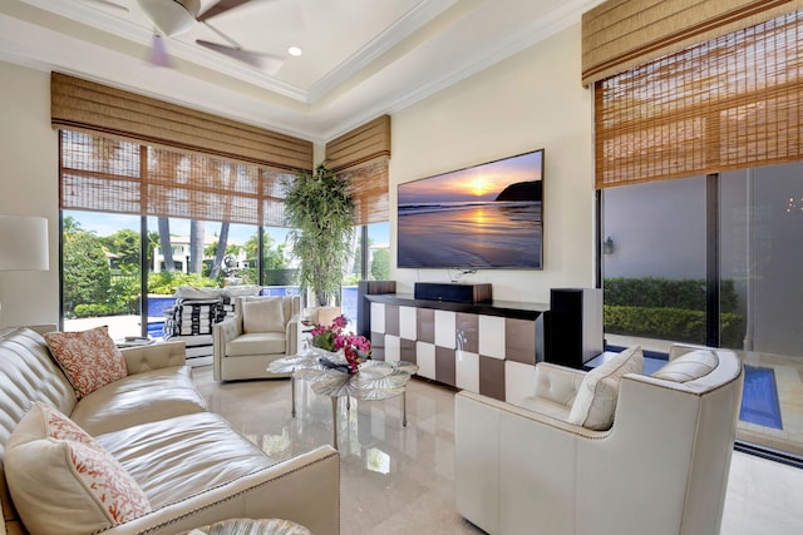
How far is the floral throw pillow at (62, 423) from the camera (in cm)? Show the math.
Edge pixels: (36, 403), (102, 449)
Physical span: about 22.5 cm
Span in the image = sqrt((102 - 36)^2 + (449 - 403)^2) = 80 px
Focal length: about 360 px
Depth = focal length * physical span / span in the image = 360 * 22.5 / 80 = 101.2 cm
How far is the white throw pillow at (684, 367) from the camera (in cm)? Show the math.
Edge pixels: (652, 377), (715, 350)
Physical span: about 23.2 cm
Span in the image = sqrt((715 - 652)^2 + (377 - 350)^2) = 69 px
Depth = focal length * physical span / span in the image = 360 * 23.2 / 69 = 121.0 cm
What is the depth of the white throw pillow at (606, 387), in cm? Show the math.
Edge pixels: (635, 346), (587, 429)
Physical span: about 33.1 cm
Span in the image = sqrt((635 - 587)^2 + (429 - 346)^2) = 96 px
Depth = focal length * physical span / span in the image = 360 * 33.1 / 96 = 124.1 cm
